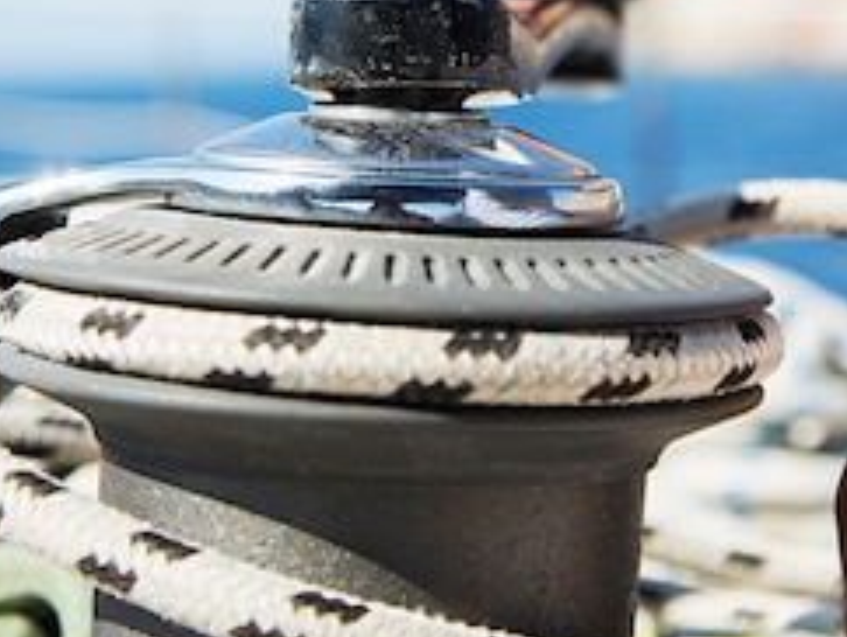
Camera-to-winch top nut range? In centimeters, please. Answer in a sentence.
It's about 75.7 cm away.
